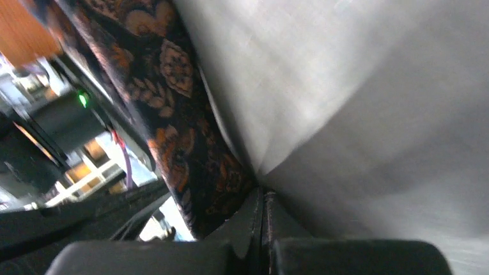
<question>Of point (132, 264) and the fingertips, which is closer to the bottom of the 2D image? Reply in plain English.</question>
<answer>Point (132, 264) is closer to the bottom edge than the fingertips.</answer>
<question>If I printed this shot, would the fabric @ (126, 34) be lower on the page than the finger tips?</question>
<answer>No.</answer>
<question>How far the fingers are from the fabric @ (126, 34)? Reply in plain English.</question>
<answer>Distance from the fingertips to the fabric @ (126, 34): 9.4 centimeters.</answer>
